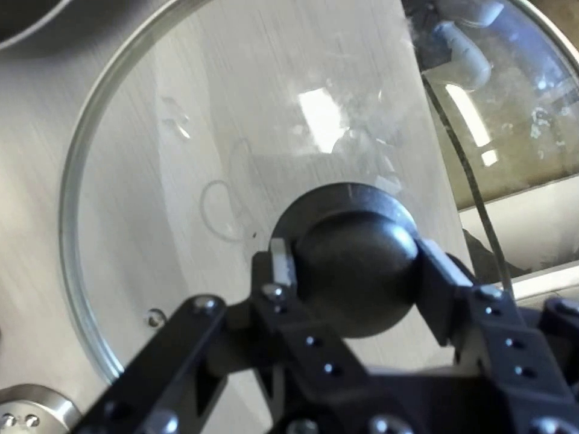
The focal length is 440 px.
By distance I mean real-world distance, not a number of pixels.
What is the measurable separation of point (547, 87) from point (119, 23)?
0.920ft

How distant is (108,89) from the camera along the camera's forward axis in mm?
195

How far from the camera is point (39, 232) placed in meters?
0.379

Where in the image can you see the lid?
(256, 121)

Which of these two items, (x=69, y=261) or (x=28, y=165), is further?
(x=28, y=165)

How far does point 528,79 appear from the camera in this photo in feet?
0.656

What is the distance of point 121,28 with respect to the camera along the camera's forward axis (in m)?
0.321

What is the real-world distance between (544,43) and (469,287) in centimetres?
12.3

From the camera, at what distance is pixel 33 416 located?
1.374 ft

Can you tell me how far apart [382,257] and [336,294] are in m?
0.020

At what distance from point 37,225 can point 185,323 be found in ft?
1.092

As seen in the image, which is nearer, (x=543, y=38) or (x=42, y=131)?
(x=543, y=38)

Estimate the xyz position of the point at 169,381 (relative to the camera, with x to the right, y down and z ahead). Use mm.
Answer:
(-24, 34, 89)

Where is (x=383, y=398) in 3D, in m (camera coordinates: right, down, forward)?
(0.017, 0.032, 0.079)

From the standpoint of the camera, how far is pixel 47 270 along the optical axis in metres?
0.391

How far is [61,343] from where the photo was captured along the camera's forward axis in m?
0.416

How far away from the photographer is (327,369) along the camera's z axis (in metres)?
0.089

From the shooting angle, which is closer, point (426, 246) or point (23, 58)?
point (426, 246)
